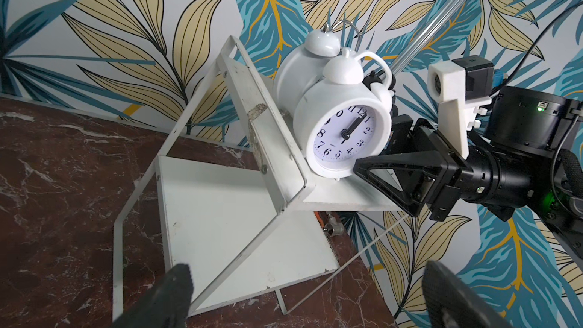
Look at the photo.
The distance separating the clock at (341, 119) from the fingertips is 153 millimetres.
